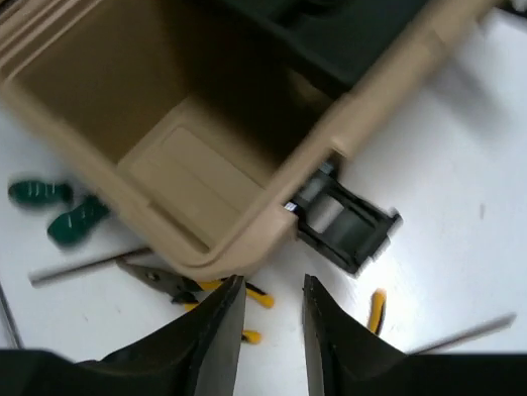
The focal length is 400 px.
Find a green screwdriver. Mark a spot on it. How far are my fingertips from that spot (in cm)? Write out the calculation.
Where the fingertips would meet: pixel (273, 285), depth ≈ 14.9 cm
Green screwdriver: pixel (32, 194), depth ≈ 41.2 cm
Forward = object depth - fingertip depth = 41.2 - 14.9 = 26.3 cm
Right of the fingertips ≈ -26.4 cm
Down from the fingertips ≈ -6.6 cm
Total distance = √(forward² + right² + down²) = √(26.3² + (-26.4)² + (-6.6)²) = 37.8 cm
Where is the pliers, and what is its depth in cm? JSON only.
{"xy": [179, 286], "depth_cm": 39.4}
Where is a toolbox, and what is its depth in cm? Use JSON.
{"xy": [203, 133], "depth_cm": 44.5}
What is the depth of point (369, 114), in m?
0.247
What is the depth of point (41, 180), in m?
0.434
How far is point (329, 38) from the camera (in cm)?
27.7
